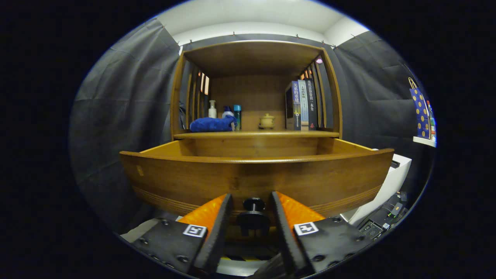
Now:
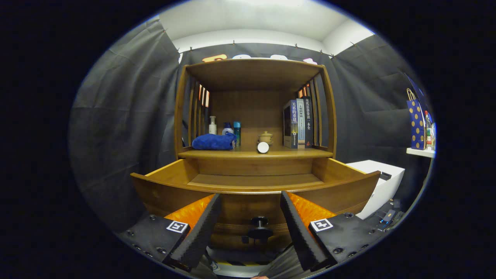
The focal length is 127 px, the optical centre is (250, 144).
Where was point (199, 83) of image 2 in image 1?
[198, 68]
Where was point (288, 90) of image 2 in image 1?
[289, 75]
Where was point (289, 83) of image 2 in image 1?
[290, 66]
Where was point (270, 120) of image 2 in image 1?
[272, 104]
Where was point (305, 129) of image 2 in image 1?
[308, 110]
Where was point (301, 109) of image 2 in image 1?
[303, 89]
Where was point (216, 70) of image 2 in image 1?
[214, 54]
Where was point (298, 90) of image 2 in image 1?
[300, 74]
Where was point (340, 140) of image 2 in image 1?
[342, 125]
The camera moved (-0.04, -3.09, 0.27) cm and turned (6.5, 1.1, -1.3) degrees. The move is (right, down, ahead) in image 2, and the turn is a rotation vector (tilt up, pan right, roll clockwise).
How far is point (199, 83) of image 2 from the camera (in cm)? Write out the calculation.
Same point in image 1: (198, 68)
Lens distortion: too large to triangulate
Depth by eye ~ 56.4 cm
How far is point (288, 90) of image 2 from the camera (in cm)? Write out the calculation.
Same point in image 1: (289, 75)
Lens distortion: too large to triangulate
Depth by eye ~ 70.4 cm
